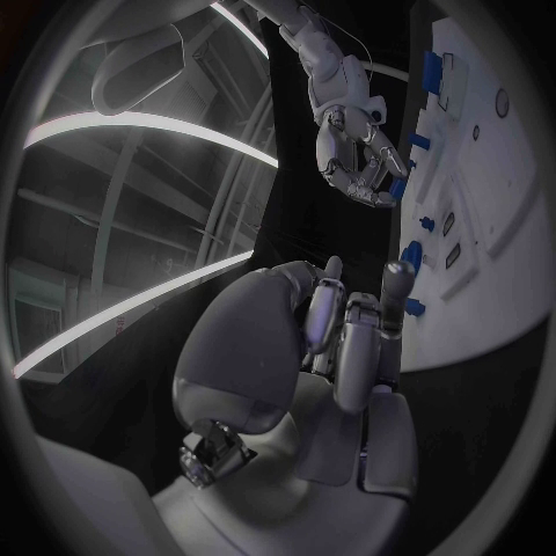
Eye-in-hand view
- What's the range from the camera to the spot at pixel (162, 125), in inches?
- ~34.8 in
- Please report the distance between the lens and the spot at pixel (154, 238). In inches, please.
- ~72.8 in
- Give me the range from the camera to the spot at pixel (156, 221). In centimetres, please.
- ~182.9 cm
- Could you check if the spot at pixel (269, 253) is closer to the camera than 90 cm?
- no
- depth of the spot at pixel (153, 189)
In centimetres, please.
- ~159.3 cm
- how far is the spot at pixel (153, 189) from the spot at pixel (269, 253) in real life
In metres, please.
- ~1.766 m
